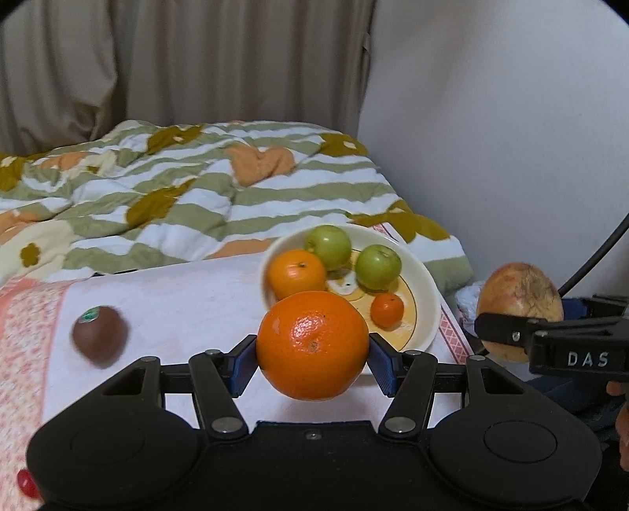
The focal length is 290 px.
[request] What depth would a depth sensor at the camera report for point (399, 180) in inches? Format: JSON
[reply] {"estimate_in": 42.4}
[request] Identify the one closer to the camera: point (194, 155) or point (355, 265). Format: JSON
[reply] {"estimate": "point (355, 265)"}
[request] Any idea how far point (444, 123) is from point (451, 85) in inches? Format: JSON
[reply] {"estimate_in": 5.2}
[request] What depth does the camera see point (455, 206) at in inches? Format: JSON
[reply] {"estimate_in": 32.4}
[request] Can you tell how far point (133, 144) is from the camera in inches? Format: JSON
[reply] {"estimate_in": 33.7}
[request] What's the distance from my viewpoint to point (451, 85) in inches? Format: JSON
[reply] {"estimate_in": 27.2}
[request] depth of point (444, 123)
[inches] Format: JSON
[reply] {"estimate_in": 30.6}
